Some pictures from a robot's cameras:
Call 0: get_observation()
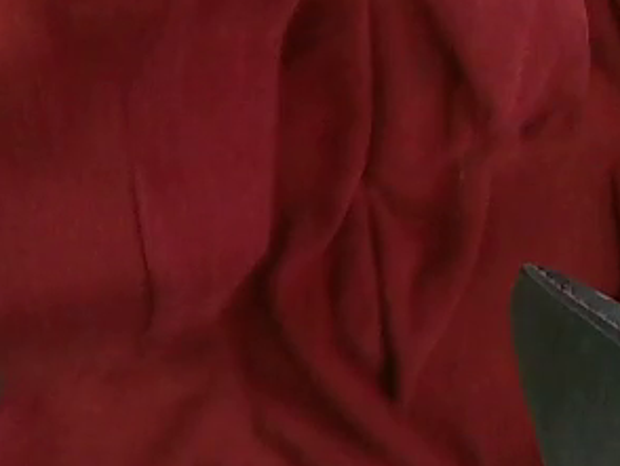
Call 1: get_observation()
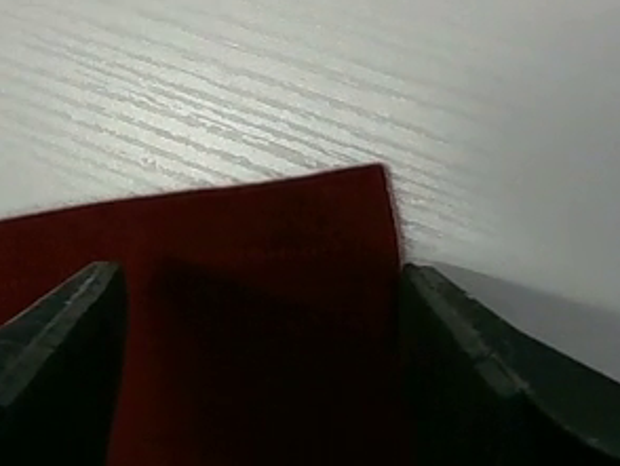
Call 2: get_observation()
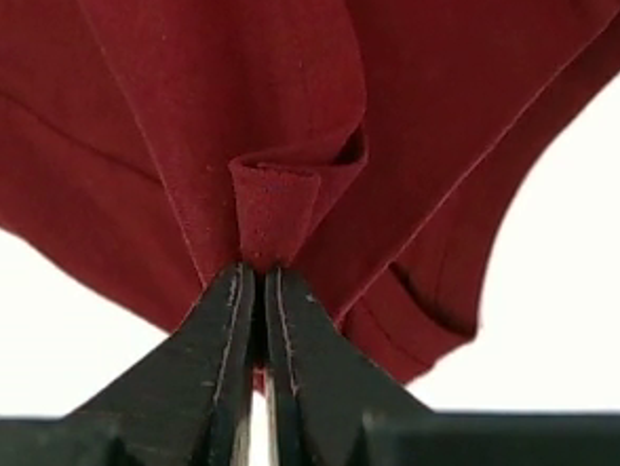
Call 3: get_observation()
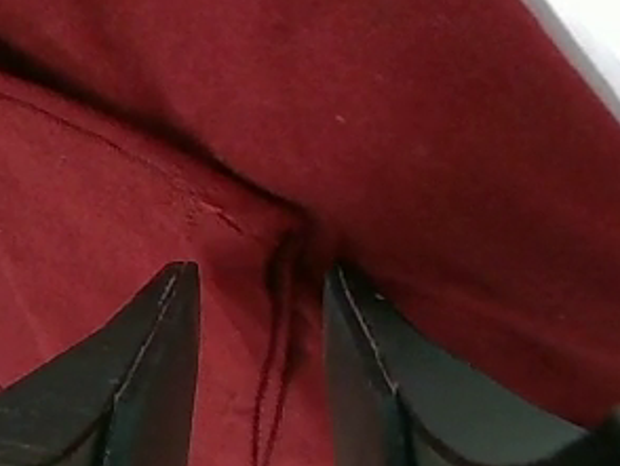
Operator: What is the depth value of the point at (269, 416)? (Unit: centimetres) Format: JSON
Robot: {"answer_cm": 17.5}
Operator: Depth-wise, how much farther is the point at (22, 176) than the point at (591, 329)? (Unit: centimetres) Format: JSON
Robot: {"answer_cm": 4.0}
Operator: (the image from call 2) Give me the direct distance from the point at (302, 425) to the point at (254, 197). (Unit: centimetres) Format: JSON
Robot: {"answer_cm": 10.2}
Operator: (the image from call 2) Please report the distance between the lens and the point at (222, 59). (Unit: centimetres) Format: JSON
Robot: {"answer_cm": 21.7}
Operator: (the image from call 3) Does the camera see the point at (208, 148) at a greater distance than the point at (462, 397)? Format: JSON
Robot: {"answer": true}
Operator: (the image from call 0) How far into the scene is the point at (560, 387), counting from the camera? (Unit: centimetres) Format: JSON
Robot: {"answer_cm": 12.9}
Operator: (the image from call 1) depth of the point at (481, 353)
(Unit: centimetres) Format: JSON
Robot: {"answer_cm": 10.1}
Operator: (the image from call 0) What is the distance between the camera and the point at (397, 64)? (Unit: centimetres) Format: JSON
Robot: {"answer_cm": 21.1}
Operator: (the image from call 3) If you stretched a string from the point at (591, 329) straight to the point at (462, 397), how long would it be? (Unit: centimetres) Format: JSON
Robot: {"answer_cm": 4.9}
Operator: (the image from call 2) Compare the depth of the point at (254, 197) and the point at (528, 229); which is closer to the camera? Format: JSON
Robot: {"answer": "point at (254, 197)"}
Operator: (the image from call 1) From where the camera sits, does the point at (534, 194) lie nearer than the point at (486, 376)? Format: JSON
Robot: {"answer": false}
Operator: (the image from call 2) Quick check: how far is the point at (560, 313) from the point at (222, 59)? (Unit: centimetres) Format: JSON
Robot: {"answer_cm": 15.4}
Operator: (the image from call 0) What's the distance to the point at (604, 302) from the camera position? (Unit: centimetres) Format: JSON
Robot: {"answer_cm": 12.4}
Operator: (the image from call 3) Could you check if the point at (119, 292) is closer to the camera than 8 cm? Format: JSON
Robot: {"answer": false}
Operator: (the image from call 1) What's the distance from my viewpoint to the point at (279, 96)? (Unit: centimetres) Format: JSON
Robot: {"answer_cm": 16.0}
